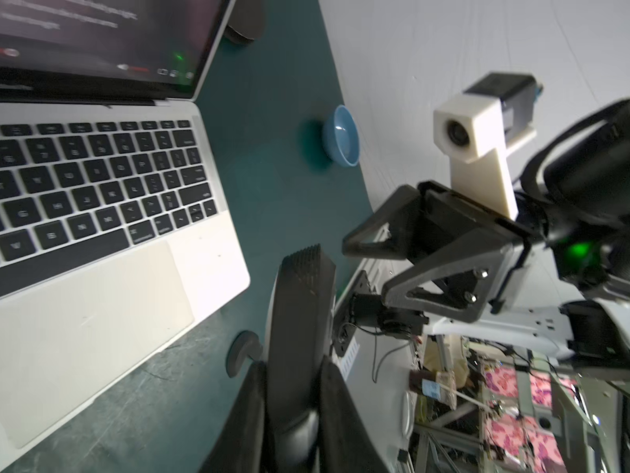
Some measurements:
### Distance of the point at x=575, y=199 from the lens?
20.6 cm

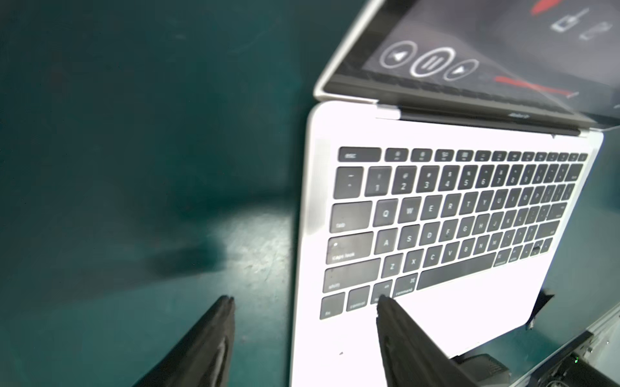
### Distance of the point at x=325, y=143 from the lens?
10.3 cm

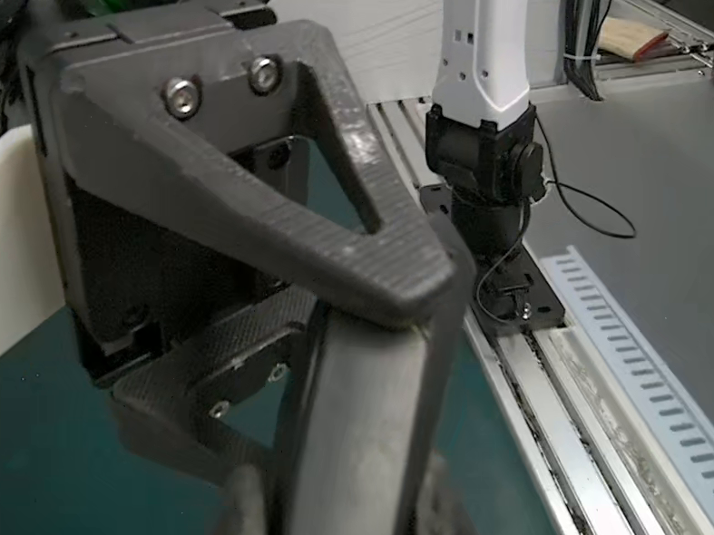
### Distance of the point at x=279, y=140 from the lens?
13.2 cm

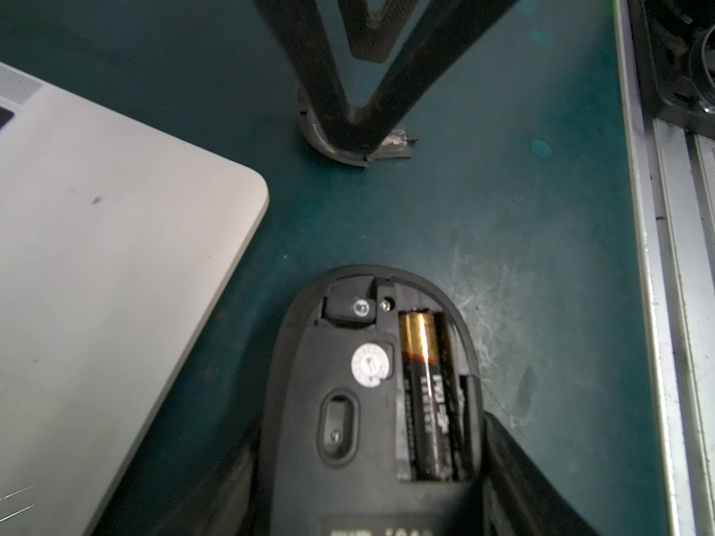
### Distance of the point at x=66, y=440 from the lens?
8.7 cm

